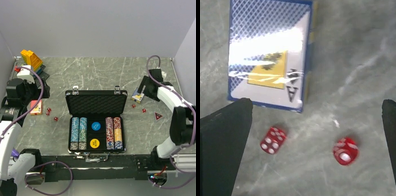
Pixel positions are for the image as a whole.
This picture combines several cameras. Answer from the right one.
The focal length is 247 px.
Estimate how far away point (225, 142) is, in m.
0.11
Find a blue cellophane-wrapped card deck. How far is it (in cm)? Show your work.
Position in the image: (270, 50)
Endpoints: (228, 47), (309, 57)
Size in pixels = √((309 − 228)² + (57 − 47)²) = 82 px
Actual size ≈ 6.6 cm
Depth = focal length × actual size ÷ size in pixels = 247 × 6.6 ÷ 82 = 19.9 cm
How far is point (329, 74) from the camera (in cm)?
21.5
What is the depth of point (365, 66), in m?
0.21
